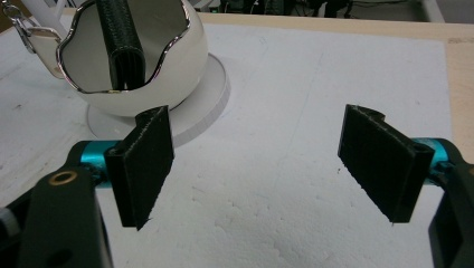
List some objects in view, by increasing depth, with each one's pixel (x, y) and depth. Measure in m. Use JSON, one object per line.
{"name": "black textured handle", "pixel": [126, 60], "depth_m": 0.161}
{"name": "white round disc", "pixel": [210, 97], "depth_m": 0.257}

